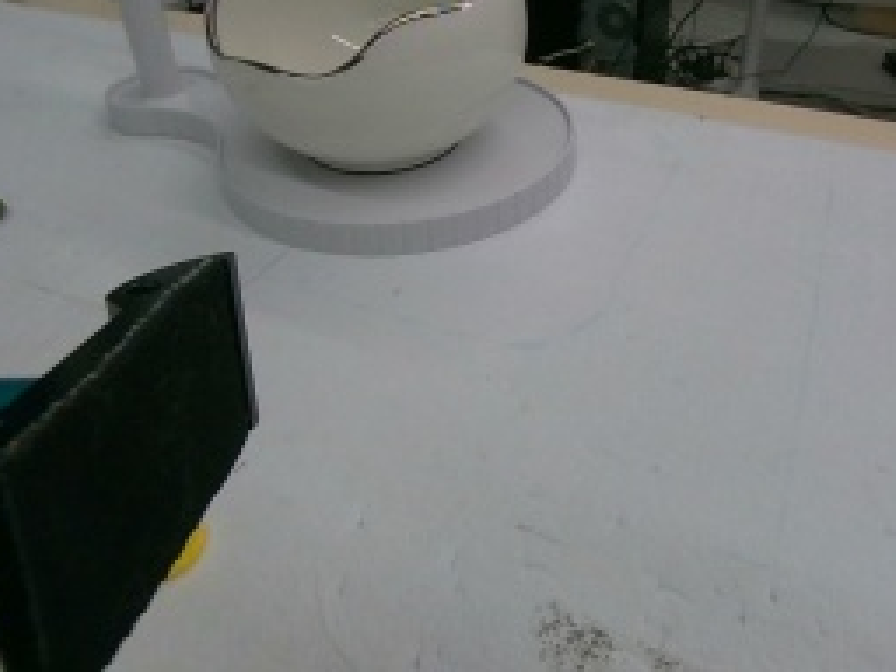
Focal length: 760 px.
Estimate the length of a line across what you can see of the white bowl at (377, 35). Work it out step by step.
Real span: about 12.2 cm
Endpoints: (215, 61), (523, 13)
Span in the image = sqrt((523 - 215)^2 + (61 - 13)^2) = 312 px
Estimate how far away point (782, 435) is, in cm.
22.8
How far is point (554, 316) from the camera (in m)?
0.27
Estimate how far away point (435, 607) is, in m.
0.18
